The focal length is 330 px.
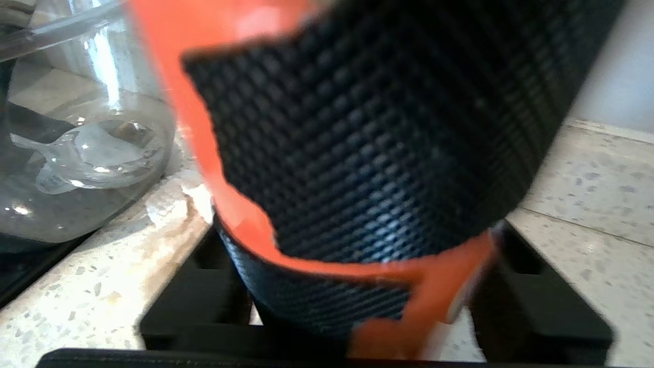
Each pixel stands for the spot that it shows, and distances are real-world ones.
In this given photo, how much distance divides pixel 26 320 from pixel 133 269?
0.131 feet

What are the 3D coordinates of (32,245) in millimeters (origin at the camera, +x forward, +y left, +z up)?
(142, 128, -24)

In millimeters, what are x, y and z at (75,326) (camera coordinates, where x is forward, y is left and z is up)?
(127, 98, -53)

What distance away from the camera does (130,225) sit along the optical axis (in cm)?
15.4

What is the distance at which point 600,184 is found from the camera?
166 millimetres

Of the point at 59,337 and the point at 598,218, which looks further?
the point at 598,218

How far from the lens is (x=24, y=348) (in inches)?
4.82

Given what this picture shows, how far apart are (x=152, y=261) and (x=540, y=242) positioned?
17.7 cm

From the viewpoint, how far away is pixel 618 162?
6.23 inches

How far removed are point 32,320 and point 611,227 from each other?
26.2 cm

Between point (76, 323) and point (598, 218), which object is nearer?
point (76, 323)

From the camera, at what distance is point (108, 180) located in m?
0.148

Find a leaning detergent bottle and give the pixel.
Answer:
(367, 142)

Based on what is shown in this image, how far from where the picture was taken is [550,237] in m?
0.155

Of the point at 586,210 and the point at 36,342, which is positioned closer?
the point at 36,342

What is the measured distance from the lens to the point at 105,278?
0.140 m

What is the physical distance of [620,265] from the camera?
0.144 metres

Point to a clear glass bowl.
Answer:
[86, 153]
